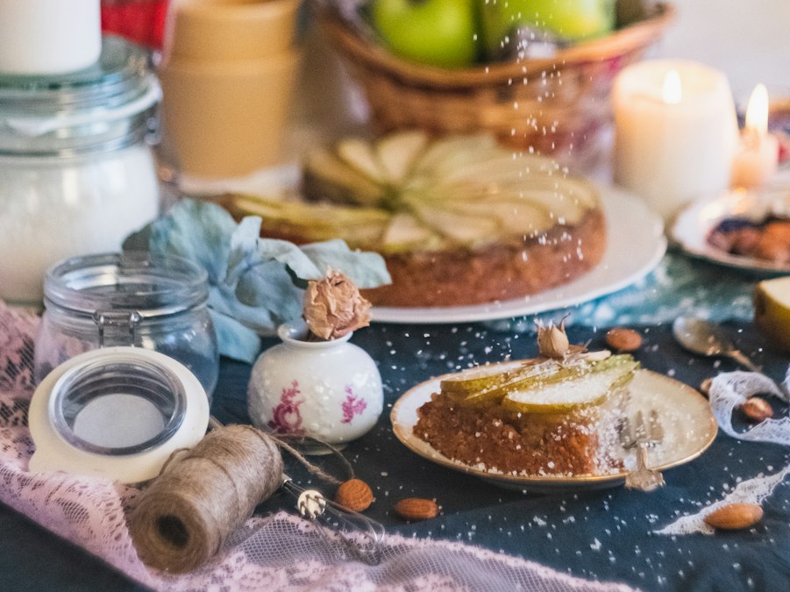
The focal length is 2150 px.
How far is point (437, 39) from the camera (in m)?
1.46
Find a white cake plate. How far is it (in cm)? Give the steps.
Pixel: (595, 283)
Edge pixels: (373, 320), (661, 231)
Apparent span = sqrt((661 - 373)^2 + (320 - 231)^2) = 301 px
True span: about 18.4 cm
Distance from the camera = focal length * true span / apparent span = 2150 * 18.4 / 301 = 131.4 cm
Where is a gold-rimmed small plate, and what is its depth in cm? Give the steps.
Pixel: (637, 394)
Edge pixels: (402, 441), (716, 428)
Apparent span = sqrt((716 - 402)^2 + (441 - 428)^2) = 314 px
True span: about 16.3 cm
Distance from the camera = focal length * true span / apparent span = 2150 * 16.3 / 314 = 111.6 cm
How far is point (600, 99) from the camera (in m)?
1.46
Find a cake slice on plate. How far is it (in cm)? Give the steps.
Pixel: (530, 416)
Edge pixels: (415, 429), (619, 405)
Apparent span = sqrt((619 - 415)^2 + (429 - 405)^2) = 205 px
True span: about 10.3 cm
Distance from the camera = focal length * true span / apparent span = 2150 * 10.3 / 205 = 108.0 cm
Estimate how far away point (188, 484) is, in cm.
101.2
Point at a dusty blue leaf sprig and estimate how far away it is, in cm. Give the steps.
Pixel: (252, 270)
Edge pixels: (128, 238), (388, 283)
Apparent span = sqrt((388 - 128)^2 + (283 - 238)^2) = 264 px
True span: about 14.5 cm
Distance from the camera = focal length * true span / apparent span = 2150 * 14.5 / 264 = 118.1 cm
